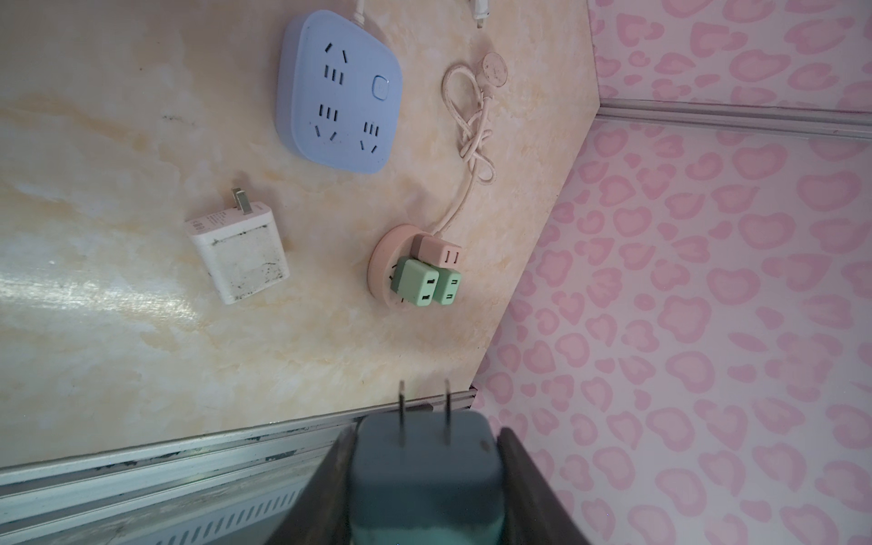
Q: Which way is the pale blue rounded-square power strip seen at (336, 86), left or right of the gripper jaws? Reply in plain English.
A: Looks like left.
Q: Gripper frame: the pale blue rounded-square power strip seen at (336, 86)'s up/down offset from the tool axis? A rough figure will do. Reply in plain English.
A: Jog 10 cm up.
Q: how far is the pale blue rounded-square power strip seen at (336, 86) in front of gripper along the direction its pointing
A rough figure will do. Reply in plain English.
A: Around 20 cm to go.
